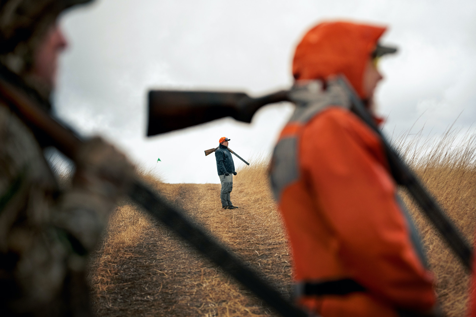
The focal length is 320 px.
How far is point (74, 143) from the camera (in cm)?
93.5
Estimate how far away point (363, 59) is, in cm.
125.9
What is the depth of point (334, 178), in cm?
94.8
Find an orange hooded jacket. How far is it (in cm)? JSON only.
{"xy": [348, 193], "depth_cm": 93.1}
